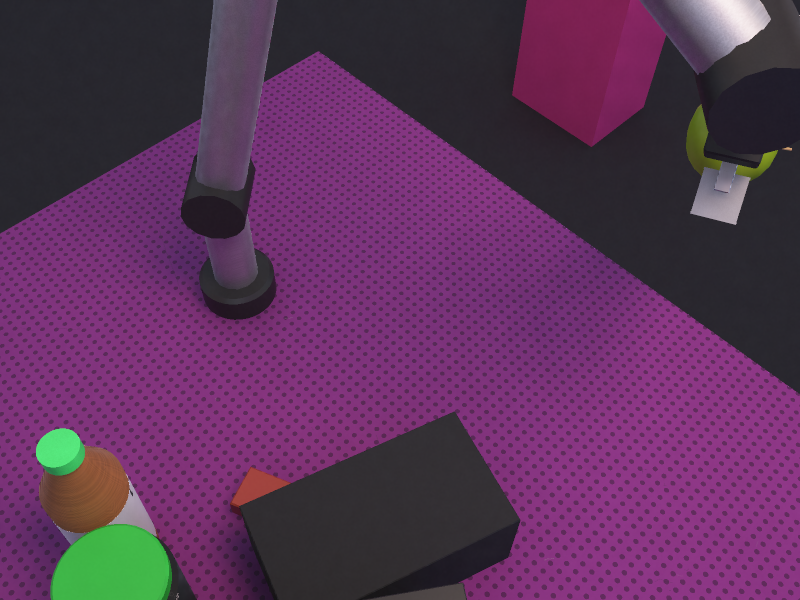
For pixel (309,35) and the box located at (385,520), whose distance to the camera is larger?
Pixel (309,35) is more distant.

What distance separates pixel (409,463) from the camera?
It's about 28.7 inches away.

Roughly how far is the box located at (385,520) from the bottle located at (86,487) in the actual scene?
Looks like 9.0 inches.

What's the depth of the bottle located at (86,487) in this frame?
24.8 inches or so.

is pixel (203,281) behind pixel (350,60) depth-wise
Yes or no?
no

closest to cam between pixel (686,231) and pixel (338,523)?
Pixel (338,523) is closer to the camera.

